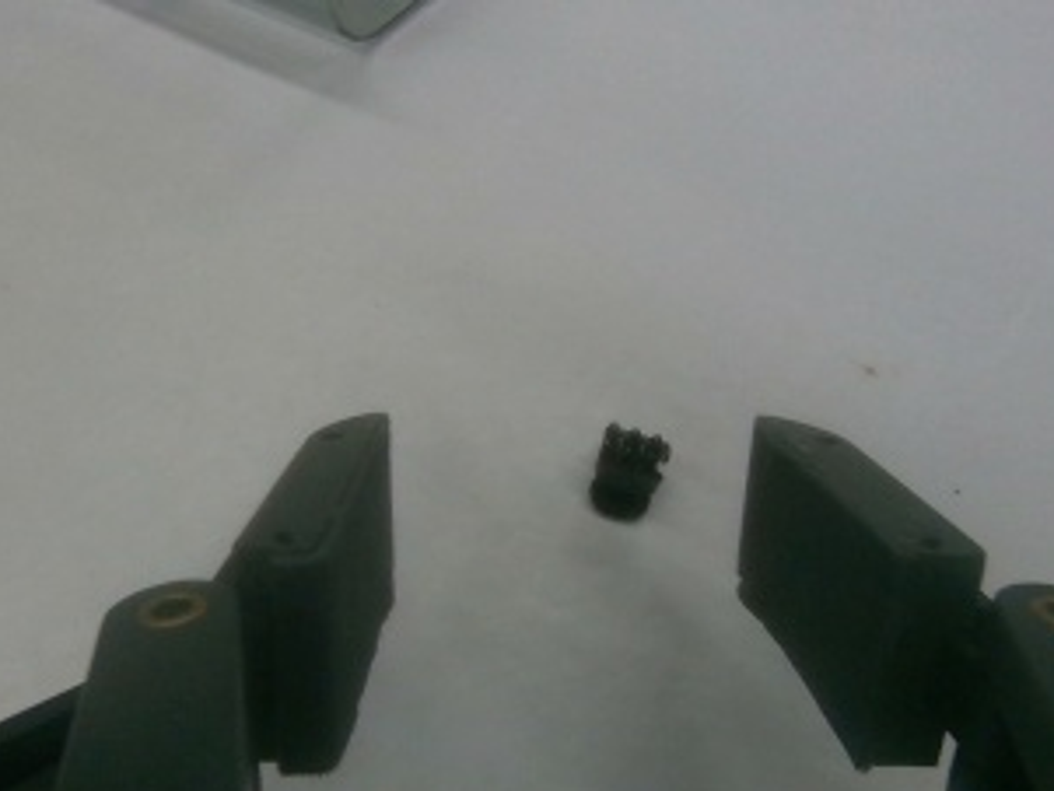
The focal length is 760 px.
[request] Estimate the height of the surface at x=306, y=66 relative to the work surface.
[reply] It's 0.0cm up.
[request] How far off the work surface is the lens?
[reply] It's 12.0cm up.
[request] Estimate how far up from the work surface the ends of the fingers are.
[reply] The tips are 2.1cm up.
